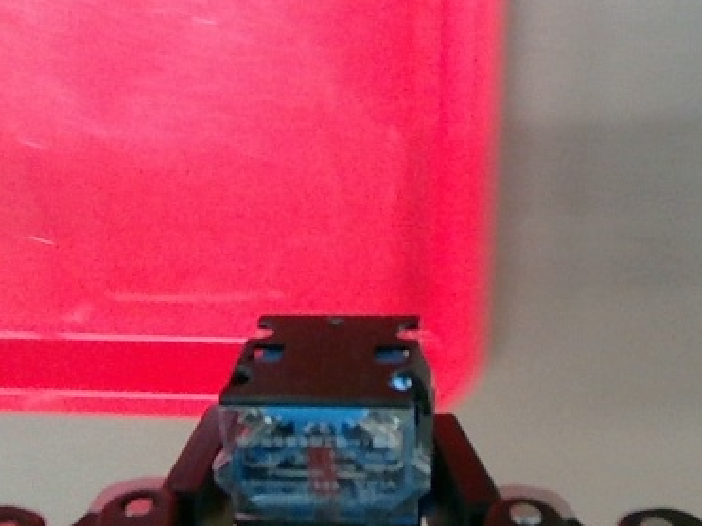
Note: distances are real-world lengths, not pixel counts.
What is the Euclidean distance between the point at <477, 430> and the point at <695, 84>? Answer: 20.0 cm
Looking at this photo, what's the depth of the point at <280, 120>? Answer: Roughly 31.2 cm.
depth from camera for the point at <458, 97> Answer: The camera is 27.7 cm from the point at <458, 97>.
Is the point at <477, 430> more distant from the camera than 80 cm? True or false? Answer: false
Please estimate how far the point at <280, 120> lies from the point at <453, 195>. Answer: Straight line: 8.0 cm.
